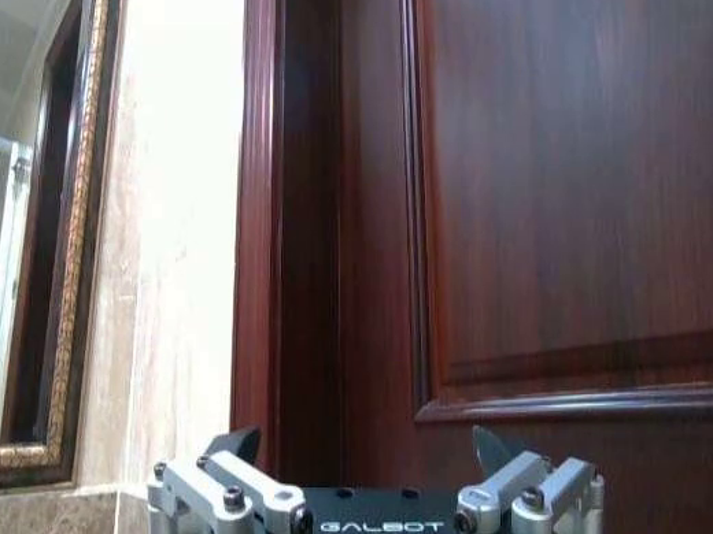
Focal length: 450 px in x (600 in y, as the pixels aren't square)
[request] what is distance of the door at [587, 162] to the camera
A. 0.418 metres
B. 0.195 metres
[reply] A.
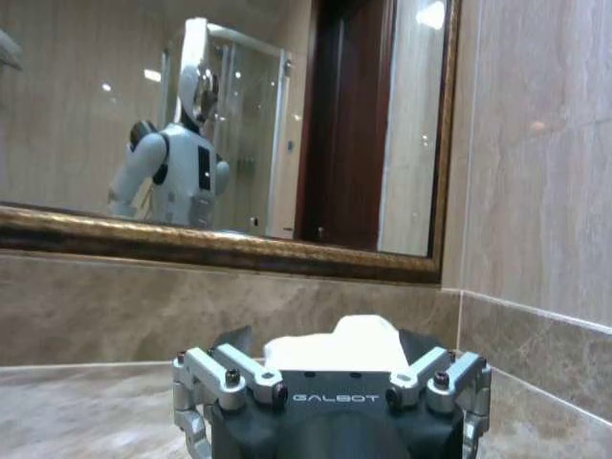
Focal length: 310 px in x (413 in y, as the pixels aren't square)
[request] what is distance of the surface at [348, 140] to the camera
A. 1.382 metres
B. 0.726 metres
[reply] A.
